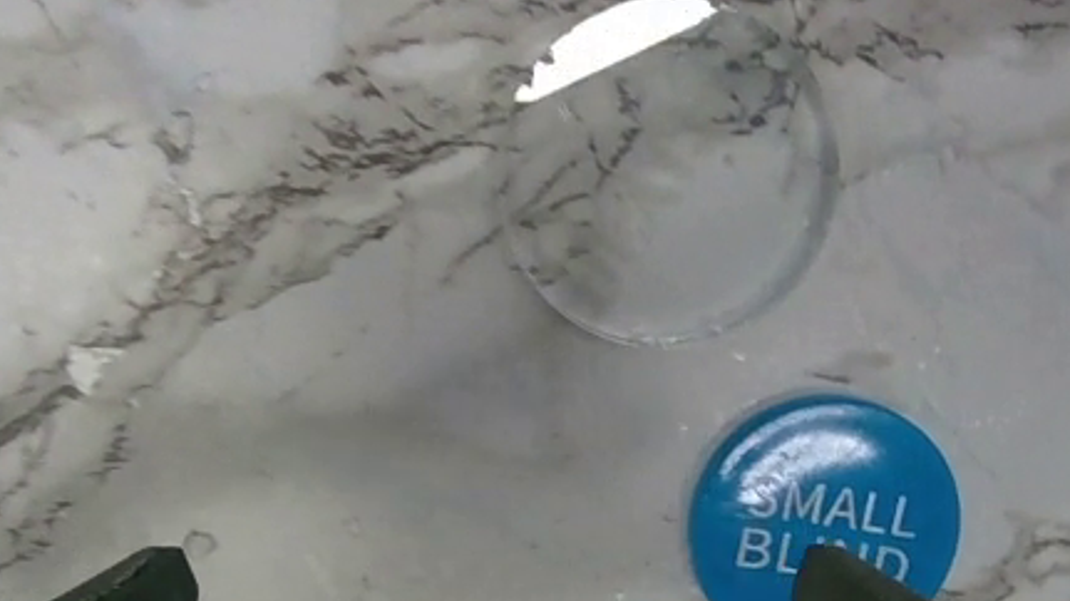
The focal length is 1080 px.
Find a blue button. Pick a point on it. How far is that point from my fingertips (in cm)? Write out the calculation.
Where the fingertips would meet: pixel (496, 573), depth ≈ 14.9 cm
Blue button: pixel (825, 473), depth ≈ 19.7 cm
Ahead = object depth - fingertip depth = 19.7 - 14.9 = 4.8 cm
Right of the fingertips ≈ 5.8 cm
Down from the fingertips ≈ -1.2 cm
Distance = √(ahead² + right² + down²) = √(4.8² + 5.8² + (-1.2)²) = 7.6 cm
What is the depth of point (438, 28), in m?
0.179
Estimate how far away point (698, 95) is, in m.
0.183
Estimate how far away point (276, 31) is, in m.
0.178
